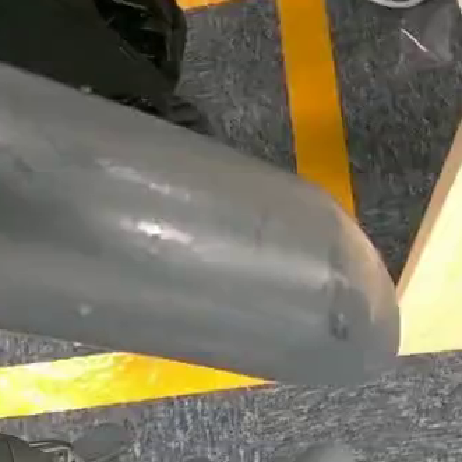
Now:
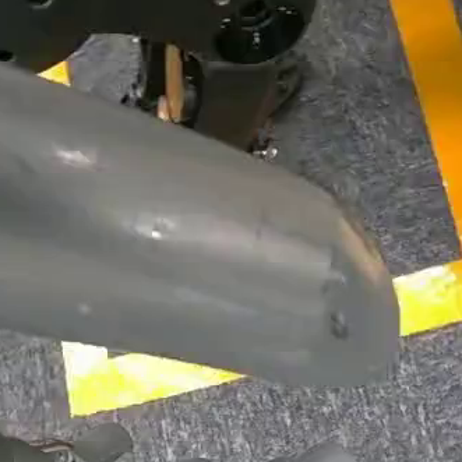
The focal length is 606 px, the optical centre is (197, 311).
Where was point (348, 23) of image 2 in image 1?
[247, 90]
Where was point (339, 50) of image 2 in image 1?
[236, 114]
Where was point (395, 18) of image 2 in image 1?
[288, 96]
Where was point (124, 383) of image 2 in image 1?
out of view
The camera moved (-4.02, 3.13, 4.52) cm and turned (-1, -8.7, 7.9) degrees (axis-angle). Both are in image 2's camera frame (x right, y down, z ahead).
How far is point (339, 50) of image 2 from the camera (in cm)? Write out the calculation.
Match in image 1: (236, 114)
Lens distortion: small
Corrected for the turn = (236, 114) rotated by (1, 8.7, -7.9) degrees = (301, 89)
Shift in y = 89 − 50 = 39 px
Pixels from centre = 89 − 311 = -222 px
Depth = (focal length × move down − pixels from centre × move ahead) ÷ shift = (606 × 3.13 − (-222) × 4.52) ÷ 39 = (1896.78 − (-1003.44)) ÷ 39 = 2900.22 ÷ 39 = 74.4 cm
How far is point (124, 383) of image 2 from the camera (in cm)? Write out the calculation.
Match in image 1: out of view, so can't triangulate
Depth by eye ≈ 74.1 cm
